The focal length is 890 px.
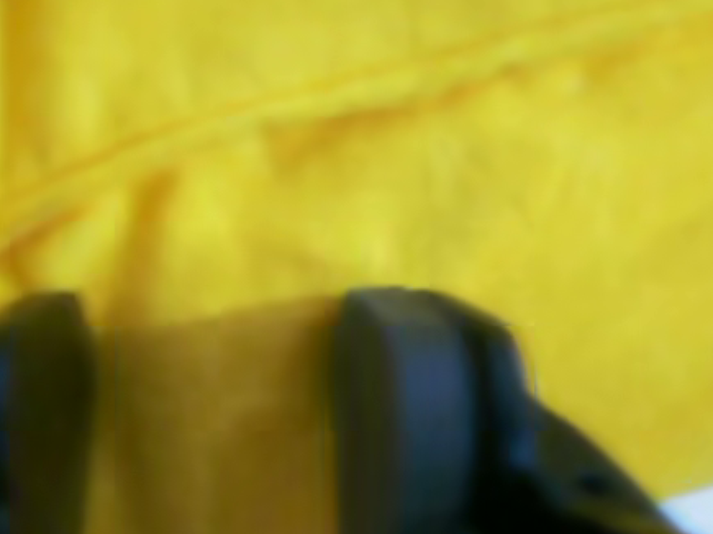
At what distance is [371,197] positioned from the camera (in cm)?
12.6

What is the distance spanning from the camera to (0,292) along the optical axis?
111 mm

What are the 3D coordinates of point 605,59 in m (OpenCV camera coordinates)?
(0.033, -0.027, 0.131)

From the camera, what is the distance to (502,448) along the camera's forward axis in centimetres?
8.7

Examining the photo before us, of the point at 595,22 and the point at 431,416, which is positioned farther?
the point at 595,22

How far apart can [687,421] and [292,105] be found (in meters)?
0.072

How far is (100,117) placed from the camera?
0.388 feet

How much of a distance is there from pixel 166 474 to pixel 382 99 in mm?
58

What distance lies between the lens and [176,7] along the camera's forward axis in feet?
0.395

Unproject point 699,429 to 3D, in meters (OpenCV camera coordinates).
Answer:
(0.048, 0.024, 0.133)

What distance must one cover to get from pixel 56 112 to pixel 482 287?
62 mm

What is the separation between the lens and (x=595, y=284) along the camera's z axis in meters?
0.132

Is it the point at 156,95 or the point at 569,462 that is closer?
the point at 569,462

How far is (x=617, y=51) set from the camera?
5.17 inches

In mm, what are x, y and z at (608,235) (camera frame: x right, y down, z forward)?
(35, -4, 133)

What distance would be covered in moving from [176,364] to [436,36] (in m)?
0.055

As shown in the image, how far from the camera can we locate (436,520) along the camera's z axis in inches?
3.34

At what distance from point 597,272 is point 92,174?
0.233 feet

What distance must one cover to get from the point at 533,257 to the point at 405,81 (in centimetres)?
3.0

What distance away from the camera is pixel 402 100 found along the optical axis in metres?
0.126

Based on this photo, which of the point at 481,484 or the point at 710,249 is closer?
the point at 481,484
